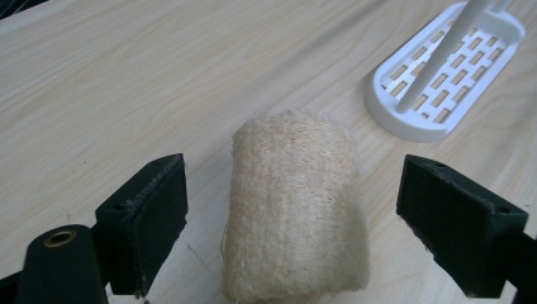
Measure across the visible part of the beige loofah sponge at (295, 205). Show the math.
True size: about 5.3 cm
Edge pixels: (229, 209), (358, 202)
Apparent size = sqrt((358 - 229)^2 + (209 - 202)^2) = 129 px
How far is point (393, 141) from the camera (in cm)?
18.7
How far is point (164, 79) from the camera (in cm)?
20.8
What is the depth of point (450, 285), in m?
0.144
